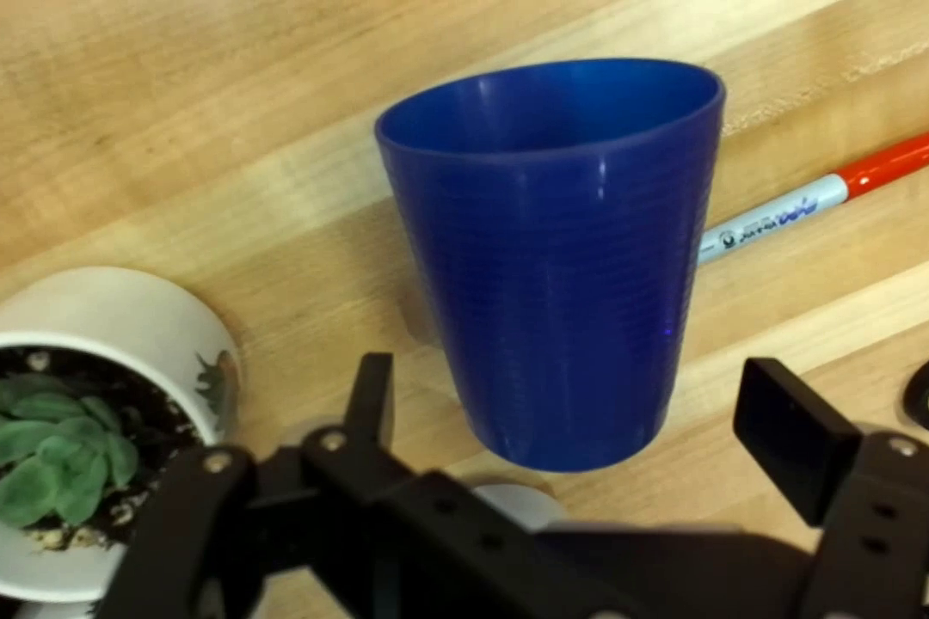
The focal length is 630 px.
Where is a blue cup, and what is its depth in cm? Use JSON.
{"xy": [563, 284], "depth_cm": 13.6}
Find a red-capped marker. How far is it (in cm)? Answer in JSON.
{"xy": [795, 206], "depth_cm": 21.1}
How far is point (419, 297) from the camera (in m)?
0.216
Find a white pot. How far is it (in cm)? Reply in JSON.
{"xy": [133, 302], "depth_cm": 17.6}
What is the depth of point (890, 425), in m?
0.271
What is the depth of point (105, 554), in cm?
18.0
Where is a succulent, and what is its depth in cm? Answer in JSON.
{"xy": [57, 448], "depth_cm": 16.3}
